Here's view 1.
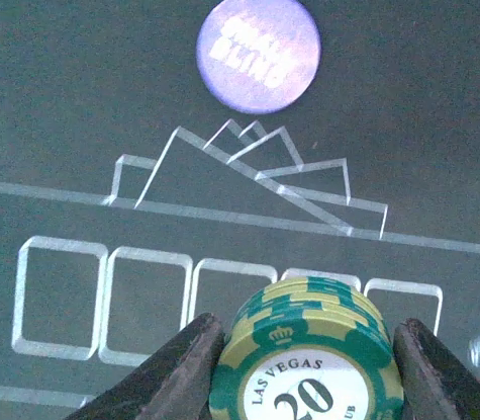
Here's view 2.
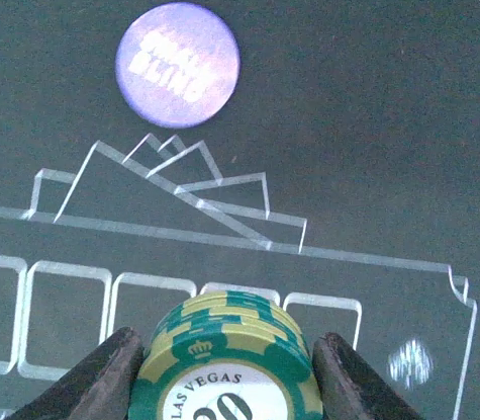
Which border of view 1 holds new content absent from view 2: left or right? Left
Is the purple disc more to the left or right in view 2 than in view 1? Left
